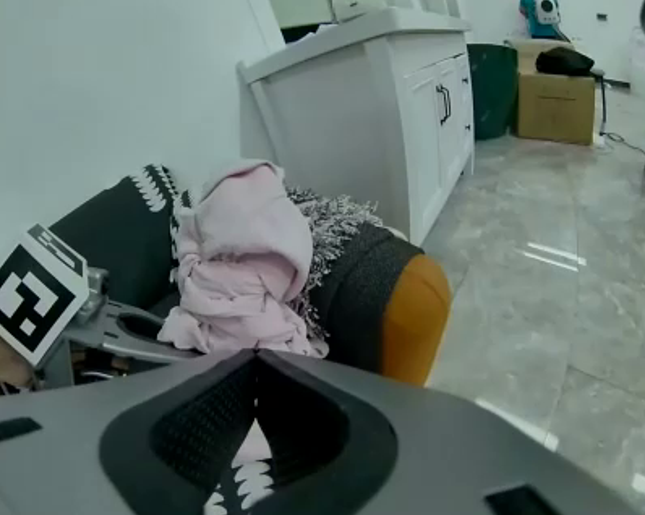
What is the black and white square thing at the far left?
It is a printed square marker with a blocky black and white pattern.
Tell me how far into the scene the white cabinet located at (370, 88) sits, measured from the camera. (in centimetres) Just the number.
47.6
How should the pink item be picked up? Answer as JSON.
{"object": "pink fabric", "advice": "Pinch a raised fold and lift slowly so it doesn't snag on things nearby."}
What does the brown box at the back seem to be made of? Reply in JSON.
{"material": "cardboard"}
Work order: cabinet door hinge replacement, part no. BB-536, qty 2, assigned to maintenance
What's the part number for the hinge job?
Part no. BB-536
